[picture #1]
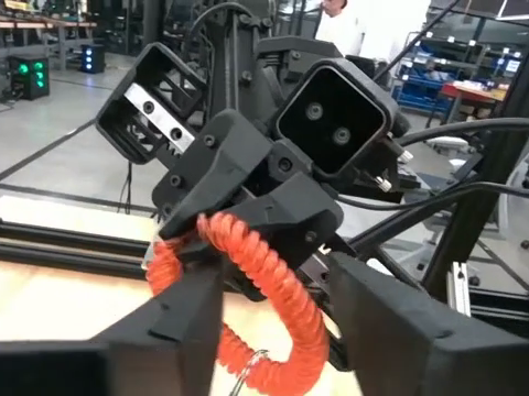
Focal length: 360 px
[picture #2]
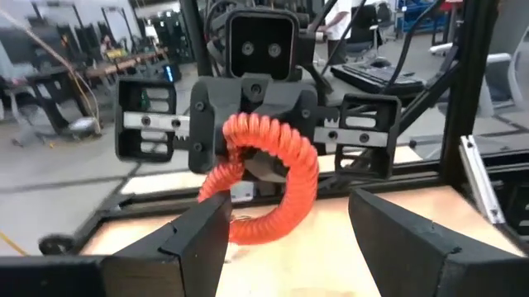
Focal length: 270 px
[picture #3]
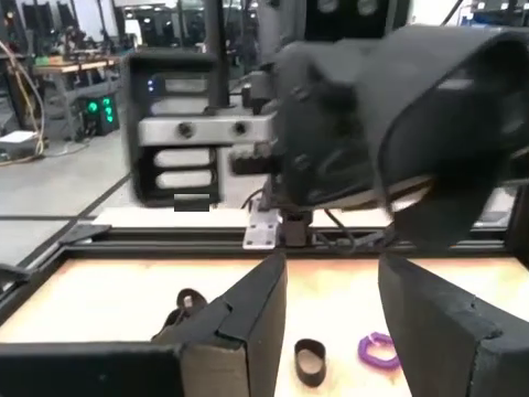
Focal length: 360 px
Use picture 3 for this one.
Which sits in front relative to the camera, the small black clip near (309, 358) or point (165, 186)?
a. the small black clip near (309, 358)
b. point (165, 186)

b

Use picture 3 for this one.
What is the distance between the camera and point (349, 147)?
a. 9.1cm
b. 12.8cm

b

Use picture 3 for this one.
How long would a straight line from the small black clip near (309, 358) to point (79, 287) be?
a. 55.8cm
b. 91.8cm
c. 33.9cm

c

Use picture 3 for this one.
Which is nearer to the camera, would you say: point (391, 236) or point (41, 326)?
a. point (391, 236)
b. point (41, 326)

b

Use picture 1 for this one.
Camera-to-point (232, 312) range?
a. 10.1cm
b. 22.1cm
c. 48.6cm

c

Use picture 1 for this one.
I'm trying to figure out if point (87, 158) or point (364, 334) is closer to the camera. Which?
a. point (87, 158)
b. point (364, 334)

b

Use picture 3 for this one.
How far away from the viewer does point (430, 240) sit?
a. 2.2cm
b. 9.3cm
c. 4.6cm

b

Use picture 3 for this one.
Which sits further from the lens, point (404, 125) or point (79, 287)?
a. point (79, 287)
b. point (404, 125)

a

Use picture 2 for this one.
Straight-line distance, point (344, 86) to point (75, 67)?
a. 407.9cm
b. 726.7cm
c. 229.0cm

a

